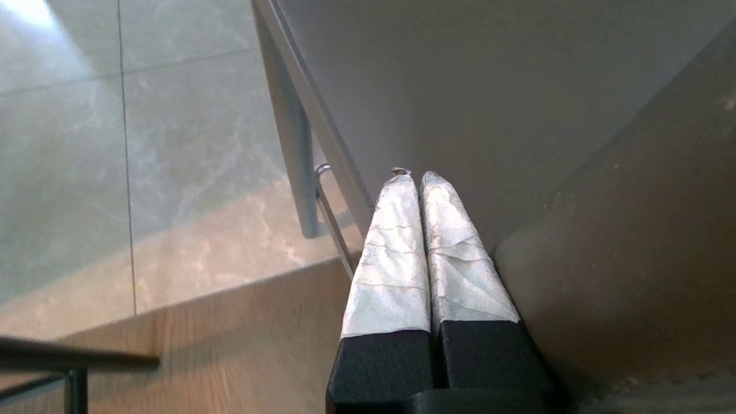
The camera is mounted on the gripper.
### depth of the spot at pixel (100, 6)
(1) 114 centimeters
(2) 78 centimeters
(3) 53 centimeters
(4) 36 centimeters
1

### Less than 51 centimeters between the lens and the spot at pixel (118, 400)?
(1) No
(2) Yes
1

### Camera-wise, the spot at pixel (274, 244) or the spot at pixel (11, 32), which is closer?
(1) the spot at pixel (11, 32)
(2) the spot at pixel (274, 244)
2

### Let me know the depth of the spot at pixel (193, 225).
(1) 41 centimeters
(2) 83 centimeters
2

### In this picture, how far from the camera is the spot at pixel (326, 334)?
(1) 73 centimeters
(2) 104 centimeters
1

### Tell me the distance between the camera and the spot at pixel (62, 238).
(1) 80 centimeters
(2) 172 centimeters
(3) 38 centimeters
1

